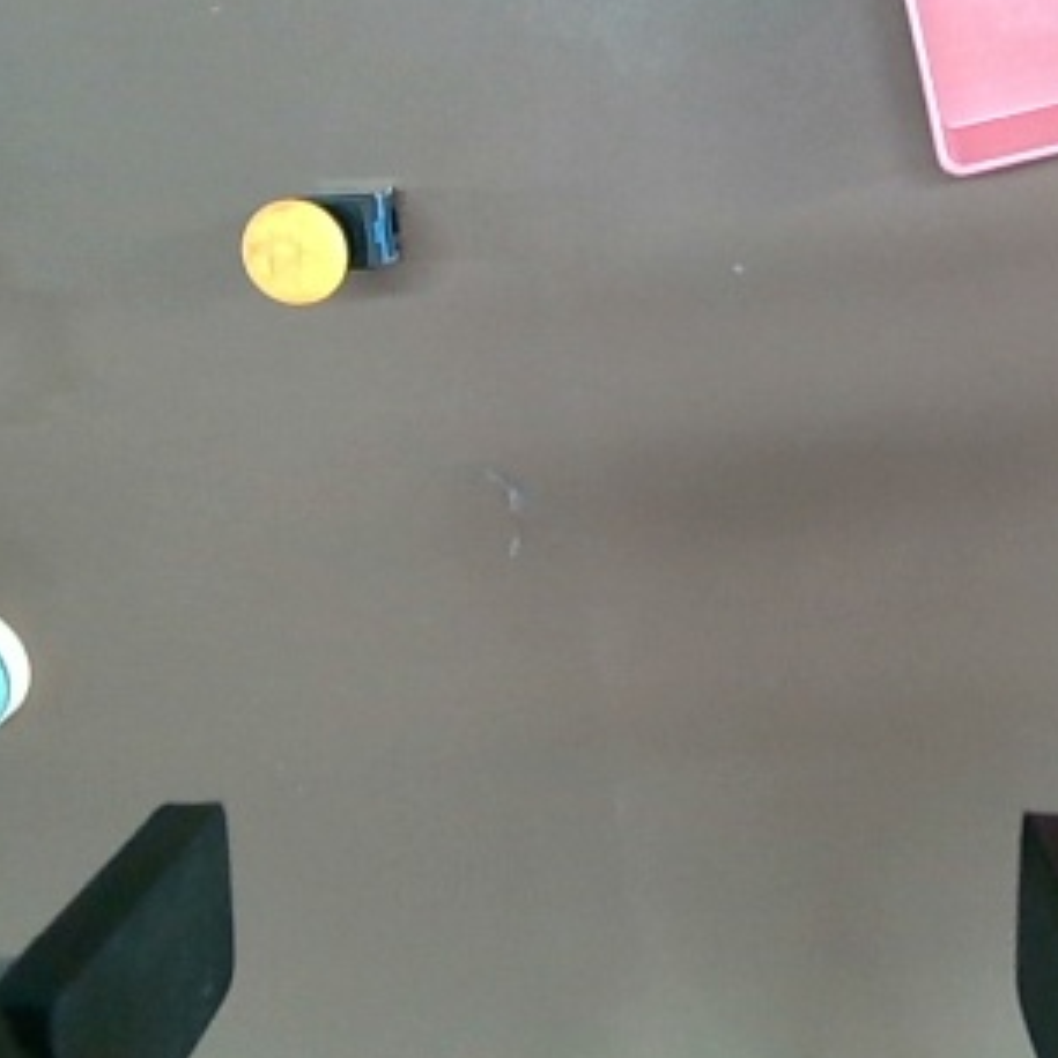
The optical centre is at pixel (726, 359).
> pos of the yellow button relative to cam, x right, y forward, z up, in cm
(-16.0, 49.2, 4.1)
